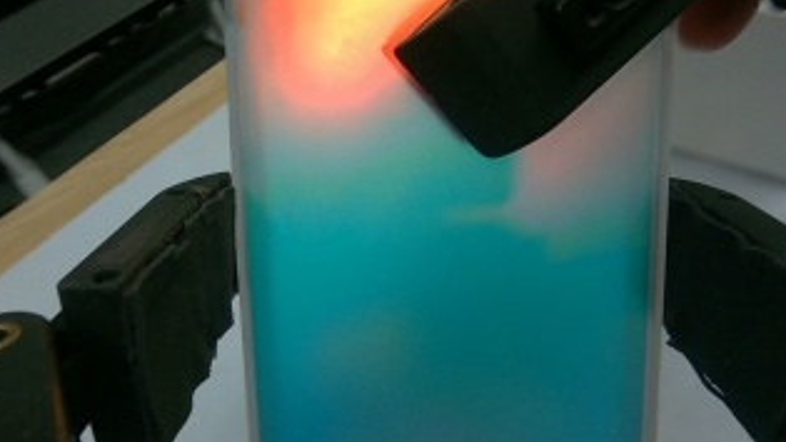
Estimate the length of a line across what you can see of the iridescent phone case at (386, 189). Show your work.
Real size: about 6.6 cm
Edges: (240, 189), (659, 189)
Size in the image = 659 - 240 = 419 px
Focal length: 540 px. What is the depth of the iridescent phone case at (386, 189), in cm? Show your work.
Depth = focal length * real size / size in the image = 540 * 6.6 / 419 = 8.5 cm
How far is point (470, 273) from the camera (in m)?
0.08
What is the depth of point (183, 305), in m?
0.07
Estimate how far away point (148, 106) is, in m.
1.74
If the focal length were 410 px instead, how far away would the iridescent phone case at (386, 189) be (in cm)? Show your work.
Depth = focal length * real size / size in the image = 410 * 6.6 / 419 = 6.5 cm
